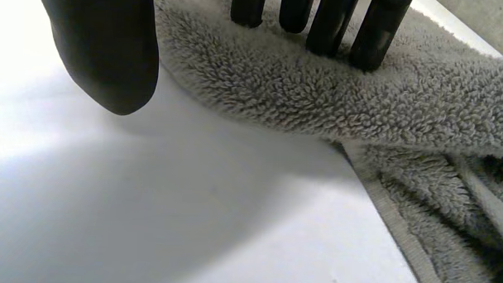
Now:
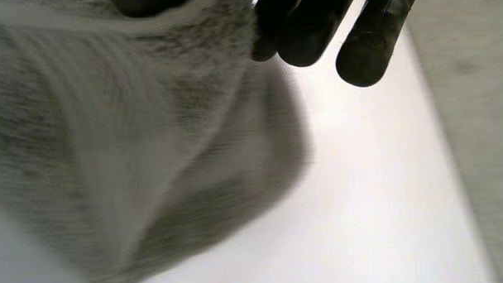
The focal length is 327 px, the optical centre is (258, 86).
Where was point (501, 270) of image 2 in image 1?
out of view
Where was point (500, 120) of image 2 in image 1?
out of view
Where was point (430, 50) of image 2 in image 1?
[498, 45]
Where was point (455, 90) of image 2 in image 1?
out of view
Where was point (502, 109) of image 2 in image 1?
out of view
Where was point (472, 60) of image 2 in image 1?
out of view
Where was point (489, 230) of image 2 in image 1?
out of view
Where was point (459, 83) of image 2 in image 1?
out of view
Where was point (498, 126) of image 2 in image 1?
out of view
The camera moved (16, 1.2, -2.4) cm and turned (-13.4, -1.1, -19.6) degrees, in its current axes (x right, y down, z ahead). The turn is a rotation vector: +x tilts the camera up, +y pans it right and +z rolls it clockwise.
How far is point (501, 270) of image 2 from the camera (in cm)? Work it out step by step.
Same point in image 1: out of view, so can't triangulate
Depth ≈ 51.1 cm
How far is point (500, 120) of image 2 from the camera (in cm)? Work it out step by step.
Same point in image 1: out of view, so can't triangulate
Depth ≈ 51.5 cm
